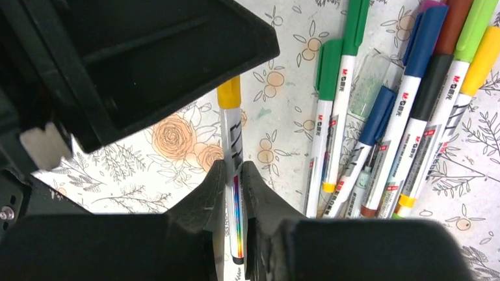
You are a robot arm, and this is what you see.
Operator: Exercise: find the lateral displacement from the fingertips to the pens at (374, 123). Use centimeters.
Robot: 9.5 cm right.
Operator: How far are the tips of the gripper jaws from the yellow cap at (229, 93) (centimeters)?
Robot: About 4.5 cm.
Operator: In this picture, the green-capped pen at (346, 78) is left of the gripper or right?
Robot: Right.
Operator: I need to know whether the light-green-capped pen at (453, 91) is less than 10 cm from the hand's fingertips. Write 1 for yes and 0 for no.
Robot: 0
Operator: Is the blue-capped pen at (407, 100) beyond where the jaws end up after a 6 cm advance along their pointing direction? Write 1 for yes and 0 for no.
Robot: 0
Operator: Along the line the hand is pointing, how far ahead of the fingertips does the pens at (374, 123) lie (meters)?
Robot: About 0.047 m.
